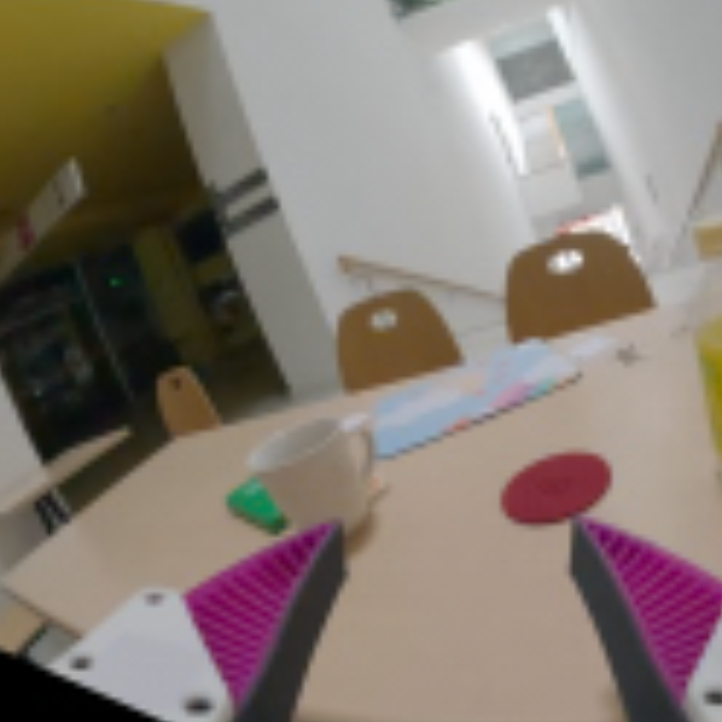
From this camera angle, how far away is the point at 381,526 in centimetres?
42.9

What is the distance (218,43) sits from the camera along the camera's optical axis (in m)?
3.459

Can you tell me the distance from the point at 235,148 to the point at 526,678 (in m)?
4.207

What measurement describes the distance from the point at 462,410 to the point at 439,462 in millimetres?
111

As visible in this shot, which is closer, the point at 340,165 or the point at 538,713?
the point at 538,713

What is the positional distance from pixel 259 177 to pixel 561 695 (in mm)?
4083

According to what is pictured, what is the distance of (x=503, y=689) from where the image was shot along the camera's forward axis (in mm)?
211

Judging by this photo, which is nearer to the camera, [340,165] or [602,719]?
[602,719]

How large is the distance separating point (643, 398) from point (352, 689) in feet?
1.158

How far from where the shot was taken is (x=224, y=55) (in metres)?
3.481

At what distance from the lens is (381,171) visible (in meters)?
4.894

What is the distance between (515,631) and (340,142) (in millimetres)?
4778

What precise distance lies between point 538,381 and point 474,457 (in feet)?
0.486

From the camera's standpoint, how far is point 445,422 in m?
0.584

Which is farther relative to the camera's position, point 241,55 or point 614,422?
point 241,55

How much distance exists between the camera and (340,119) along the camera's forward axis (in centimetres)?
452.1

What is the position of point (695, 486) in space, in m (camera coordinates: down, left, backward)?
(0.087, -0.216, -0.276)

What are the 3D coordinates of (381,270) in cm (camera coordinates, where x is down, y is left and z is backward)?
(-80.8, -17.1, -453.8)

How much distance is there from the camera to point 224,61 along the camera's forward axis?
11.490 feet

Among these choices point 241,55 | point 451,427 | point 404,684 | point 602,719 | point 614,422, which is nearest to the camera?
point 602,719

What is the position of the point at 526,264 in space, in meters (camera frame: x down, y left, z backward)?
(-0.231, -0.393, -1.162)

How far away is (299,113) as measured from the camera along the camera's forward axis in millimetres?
4104

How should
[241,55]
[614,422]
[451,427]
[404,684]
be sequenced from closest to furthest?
[404,684]
[614,422]
[451,427]
[241,55]
